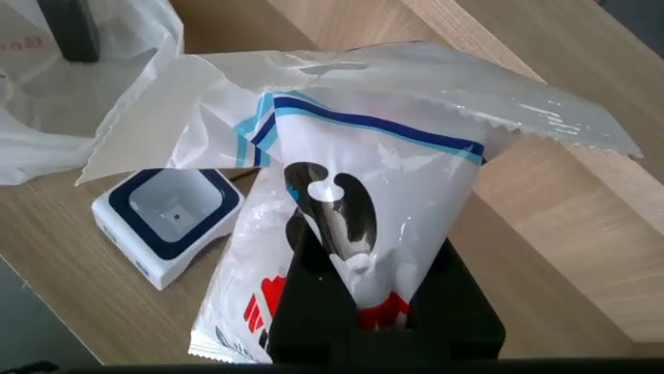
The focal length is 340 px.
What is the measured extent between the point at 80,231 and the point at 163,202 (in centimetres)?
9.9

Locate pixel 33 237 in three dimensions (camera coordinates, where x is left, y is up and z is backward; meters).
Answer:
(0.282, -0.048, -0.323)

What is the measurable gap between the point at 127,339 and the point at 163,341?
1.24 inches

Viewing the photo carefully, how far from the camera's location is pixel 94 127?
1.231 feet

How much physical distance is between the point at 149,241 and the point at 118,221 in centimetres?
3.2

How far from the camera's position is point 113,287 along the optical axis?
0.328 metres

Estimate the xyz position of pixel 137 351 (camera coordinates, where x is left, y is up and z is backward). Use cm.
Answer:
(17.8, -15.3, -31.5)

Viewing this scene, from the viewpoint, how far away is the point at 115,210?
305 mm

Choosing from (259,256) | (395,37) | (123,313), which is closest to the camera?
(259,256)

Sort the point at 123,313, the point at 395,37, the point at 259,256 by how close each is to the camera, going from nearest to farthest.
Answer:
1. the point at 259,256
2. the point at 123,313
3. the point at 395,37

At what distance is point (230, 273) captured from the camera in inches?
4.70

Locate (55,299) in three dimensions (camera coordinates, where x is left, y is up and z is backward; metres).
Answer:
(0.250, -0.103, -0.309)

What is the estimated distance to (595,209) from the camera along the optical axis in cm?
41.8

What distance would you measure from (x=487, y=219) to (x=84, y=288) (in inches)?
20.67

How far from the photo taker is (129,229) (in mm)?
304

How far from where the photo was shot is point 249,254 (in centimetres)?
11.6

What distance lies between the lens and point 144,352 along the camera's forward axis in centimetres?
31.6

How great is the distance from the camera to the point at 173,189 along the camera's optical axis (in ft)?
1.065

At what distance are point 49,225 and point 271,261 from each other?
0.338 m

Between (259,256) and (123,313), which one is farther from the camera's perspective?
(123,313)

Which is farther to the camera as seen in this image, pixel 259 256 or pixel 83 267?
pixel 83 267

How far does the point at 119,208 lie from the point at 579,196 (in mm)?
516

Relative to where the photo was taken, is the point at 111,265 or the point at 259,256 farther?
the point at 111,265
